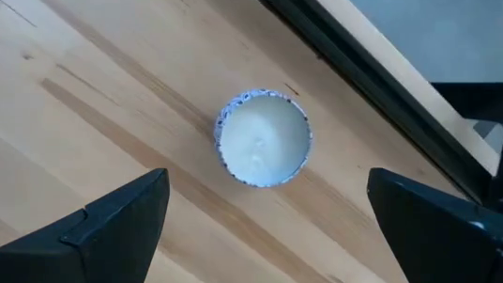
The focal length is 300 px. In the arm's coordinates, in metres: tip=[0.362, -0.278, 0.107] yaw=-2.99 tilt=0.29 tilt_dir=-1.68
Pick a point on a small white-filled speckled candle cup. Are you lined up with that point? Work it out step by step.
Small white-filled speckled candle cup: pixel (263, 138)
Where the gripper would land: (252, 145)
Gap right in the image ≈ 0.007 m
Gap up in the image ≈ 0.004 m
Image right, in the arm's axes = (cos(yaw), sin(yaw)) = (cos(-2.99), sin(-2.99)) = (-0.989, -0.151)
Image up, in the arm's axes = (-sin(yaw), cos(yaw)) = (0.151, -0.989)
Move = gap right · image right + gap up · image up = 0.007 · (-0.989, -0.151) + 0.004 · (0.151, -0.989) = (-0.006, -0.005) m
Target = tip + move = (0.362, -0.278) + (-0.006, -0.005) = (0.356, -0.283) m
Distance to move = √((-0.006)² + (-0.005)²) = 0.008 m
Lined up (within 0.02 m)? 0.008 < 0.02, so yes
